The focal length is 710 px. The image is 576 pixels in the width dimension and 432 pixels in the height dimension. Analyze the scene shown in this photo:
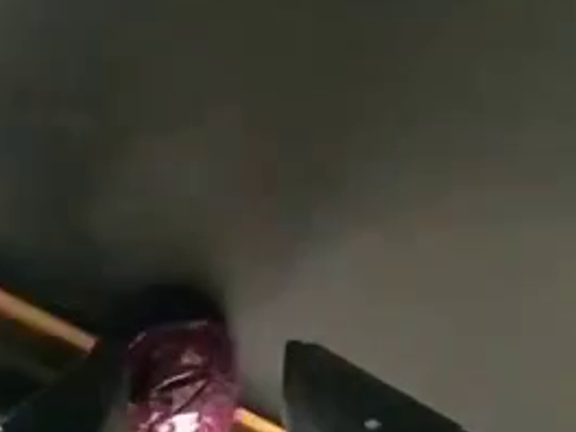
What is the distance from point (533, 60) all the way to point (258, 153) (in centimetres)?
3.3

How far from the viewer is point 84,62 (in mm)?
78

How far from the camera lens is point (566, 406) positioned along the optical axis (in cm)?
16.9

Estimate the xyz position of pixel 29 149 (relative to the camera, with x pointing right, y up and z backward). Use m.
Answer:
(-0.034, 0.009, -0.088)

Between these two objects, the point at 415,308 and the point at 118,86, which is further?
the point at 415,308

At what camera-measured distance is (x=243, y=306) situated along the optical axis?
12.4 cm

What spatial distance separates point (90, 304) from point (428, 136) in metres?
0.06

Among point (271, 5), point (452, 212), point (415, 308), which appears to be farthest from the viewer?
point (415, 308)

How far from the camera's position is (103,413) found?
0.248ft

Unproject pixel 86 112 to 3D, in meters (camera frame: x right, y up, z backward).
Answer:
(-0.025, 0.013, -0.084)

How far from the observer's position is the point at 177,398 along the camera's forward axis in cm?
11.5

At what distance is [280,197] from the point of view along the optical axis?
101 mm

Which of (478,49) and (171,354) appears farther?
(171,354)

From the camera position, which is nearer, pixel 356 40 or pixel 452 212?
pixel 356 40

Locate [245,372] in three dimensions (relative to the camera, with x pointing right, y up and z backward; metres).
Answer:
(-0.009, -0.032, -0.145)

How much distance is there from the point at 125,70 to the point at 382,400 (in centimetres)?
4.8

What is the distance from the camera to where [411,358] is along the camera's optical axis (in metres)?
0.14

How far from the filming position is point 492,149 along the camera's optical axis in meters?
0.10

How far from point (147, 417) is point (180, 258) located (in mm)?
28

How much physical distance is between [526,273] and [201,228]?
0.05m

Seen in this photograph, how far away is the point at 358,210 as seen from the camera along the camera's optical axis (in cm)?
10.5

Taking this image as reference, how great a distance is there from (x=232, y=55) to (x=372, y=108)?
0.062 ft

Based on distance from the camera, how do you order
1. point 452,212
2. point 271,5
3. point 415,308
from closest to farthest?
point 271,5 → point 452,212 → point 415,308
